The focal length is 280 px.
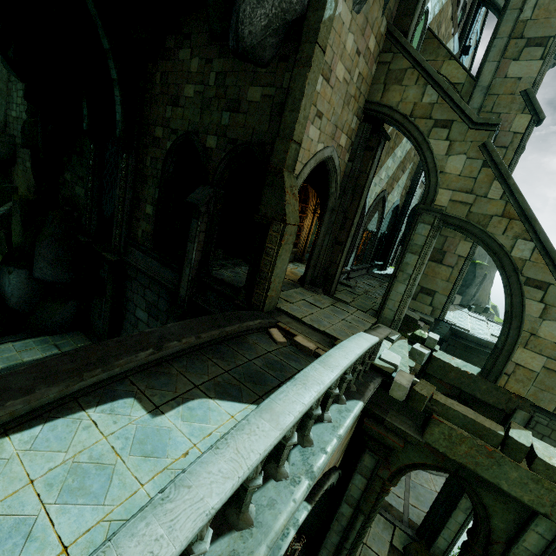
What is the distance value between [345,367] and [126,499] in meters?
3.08

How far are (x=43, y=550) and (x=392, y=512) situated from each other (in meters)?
14.4

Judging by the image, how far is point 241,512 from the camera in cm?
291

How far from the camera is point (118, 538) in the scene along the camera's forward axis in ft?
5.59

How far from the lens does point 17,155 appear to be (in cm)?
2041

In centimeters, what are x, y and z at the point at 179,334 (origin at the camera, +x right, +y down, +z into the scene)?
(-211, 120, 594)

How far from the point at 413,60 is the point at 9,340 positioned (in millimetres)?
22136

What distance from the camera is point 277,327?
8.72 m

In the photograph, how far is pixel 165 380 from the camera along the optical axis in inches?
196

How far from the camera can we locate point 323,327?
9.10 metres

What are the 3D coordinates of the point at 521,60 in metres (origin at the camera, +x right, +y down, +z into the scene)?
(9.85, -8.79, 11.23)

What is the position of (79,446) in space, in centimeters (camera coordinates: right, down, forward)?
(-258, 218, 361)

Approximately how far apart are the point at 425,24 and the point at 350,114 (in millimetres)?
7263

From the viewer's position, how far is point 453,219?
9.54 meters

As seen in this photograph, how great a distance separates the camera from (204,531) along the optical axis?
221cm

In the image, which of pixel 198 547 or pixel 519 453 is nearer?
pixel 198 547

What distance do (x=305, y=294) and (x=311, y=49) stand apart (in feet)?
26.7

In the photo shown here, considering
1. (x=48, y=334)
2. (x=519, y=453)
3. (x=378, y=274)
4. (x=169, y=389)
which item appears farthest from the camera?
(x=378, y=274)

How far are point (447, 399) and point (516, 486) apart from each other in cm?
195

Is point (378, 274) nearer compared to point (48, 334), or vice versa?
point (48, 334)

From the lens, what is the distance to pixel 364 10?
27.9 ft

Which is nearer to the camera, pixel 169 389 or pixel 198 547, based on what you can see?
pixel 198 547

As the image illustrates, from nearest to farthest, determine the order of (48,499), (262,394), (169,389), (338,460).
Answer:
(48,499)
(169,389)
(262,394)
(338,460)
